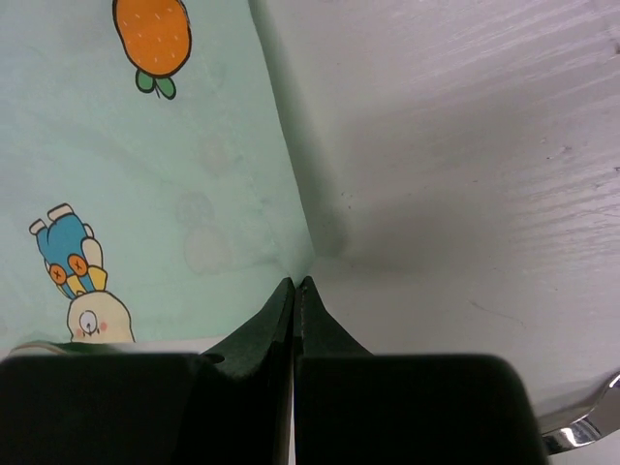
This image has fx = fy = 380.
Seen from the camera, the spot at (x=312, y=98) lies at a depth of 134 millimeters.
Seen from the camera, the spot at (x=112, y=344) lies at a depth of 238 millimeters.
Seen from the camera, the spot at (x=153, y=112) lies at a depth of 157 millimeters.
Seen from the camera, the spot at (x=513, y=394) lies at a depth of 31 millimeters.
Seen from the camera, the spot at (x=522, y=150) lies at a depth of 117 millimeters.
